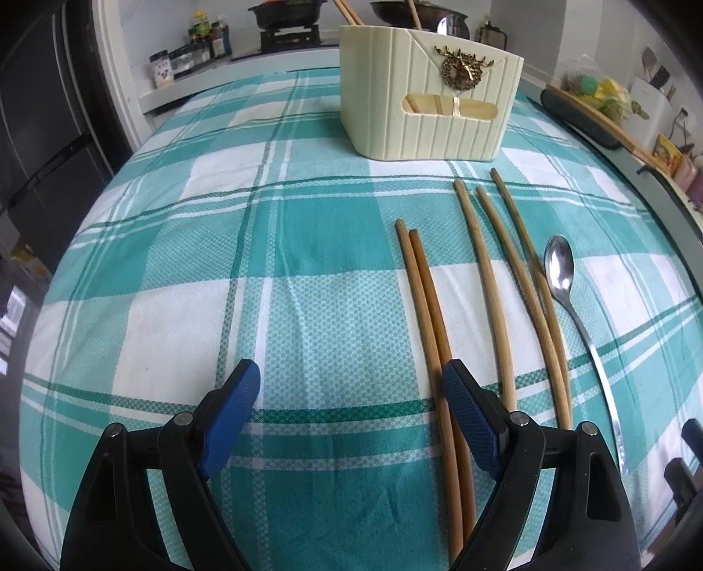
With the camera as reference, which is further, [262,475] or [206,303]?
[206,303]

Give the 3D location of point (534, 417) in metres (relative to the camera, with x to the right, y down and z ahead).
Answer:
(0.093, 0.064, 0.103)

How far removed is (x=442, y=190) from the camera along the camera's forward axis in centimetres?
19.8

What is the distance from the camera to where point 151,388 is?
0.369ft

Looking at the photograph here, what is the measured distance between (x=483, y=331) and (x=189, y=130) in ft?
1.47

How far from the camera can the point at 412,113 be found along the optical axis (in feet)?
0.61

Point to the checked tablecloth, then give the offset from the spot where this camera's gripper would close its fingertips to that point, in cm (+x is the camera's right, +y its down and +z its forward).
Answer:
(219, 245), offset (-8.8, -6.5, 3.7)

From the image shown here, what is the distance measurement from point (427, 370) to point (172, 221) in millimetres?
216

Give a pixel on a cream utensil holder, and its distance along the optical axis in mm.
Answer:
(433, 102), 177 mm

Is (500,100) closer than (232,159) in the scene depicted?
Yes

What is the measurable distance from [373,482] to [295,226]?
0.509 feet

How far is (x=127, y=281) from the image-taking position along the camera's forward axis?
0.15 m

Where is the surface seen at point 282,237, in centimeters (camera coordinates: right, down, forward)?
(-4.3, -3.5, 17.0)

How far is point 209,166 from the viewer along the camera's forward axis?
23.0 cm

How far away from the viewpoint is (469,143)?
0.21 m

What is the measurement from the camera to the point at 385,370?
12.3 cm

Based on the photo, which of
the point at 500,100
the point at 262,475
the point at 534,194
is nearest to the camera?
the point at 262,475

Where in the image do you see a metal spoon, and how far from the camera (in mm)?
[560,270], 136 mm

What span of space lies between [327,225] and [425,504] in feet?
0.55

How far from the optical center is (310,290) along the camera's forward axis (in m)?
0.15
